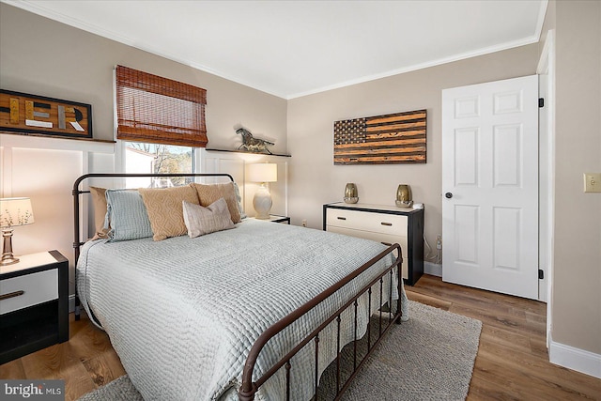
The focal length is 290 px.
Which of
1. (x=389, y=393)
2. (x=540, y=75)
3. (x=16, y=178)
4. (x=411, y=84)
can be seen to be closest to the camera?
(x=389, y=393)

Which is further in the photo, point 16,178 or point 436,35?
point 436,35

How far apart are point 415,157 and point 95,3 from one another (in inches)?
130

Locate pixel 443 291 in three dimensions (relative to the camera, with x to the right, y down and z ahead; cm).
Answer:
(145, 92, 291)

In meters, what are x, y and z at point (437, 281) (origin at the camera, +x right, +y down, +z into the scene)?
(1.51, 0.90, 3.19)

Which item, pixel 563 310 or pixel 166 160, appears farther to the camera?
pixel 166 160

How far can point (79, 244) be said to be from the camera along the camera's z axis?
2322mm

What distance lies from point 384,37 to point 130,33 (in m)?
2.36

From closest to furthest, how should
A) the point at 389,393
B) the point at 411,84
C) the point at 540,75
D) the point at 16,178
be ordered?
the point at 389,393
the point at 16,178
the point at 540,75
the point at 411,84

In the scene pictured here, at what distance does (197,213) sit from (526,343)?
8.67 ft

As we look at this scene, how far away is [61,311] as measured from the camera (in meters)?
2.02

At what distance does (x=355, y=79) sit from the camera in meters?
3.82

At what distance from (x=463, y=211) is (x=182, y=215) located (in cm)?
278

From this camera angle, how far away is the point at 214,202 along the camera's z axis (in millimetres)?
2676

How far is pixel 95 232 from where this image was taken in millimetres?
2553

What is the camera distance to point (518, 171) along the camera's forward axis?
2736 millimetres

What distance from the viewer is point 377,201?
12.4ft

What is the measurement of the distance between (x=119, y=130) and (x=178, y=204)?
961 millimetres

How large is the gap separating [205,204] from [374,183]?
2164 mm

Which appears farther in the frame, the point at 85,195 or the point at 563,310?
the point at 85,195

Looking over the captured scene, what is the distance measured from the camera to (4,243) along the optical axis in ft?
6.47

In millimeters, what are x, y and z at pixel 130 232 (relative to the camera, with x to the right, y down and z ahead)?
(-1314, 246, 2221)

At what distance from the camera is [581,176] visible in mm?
1677
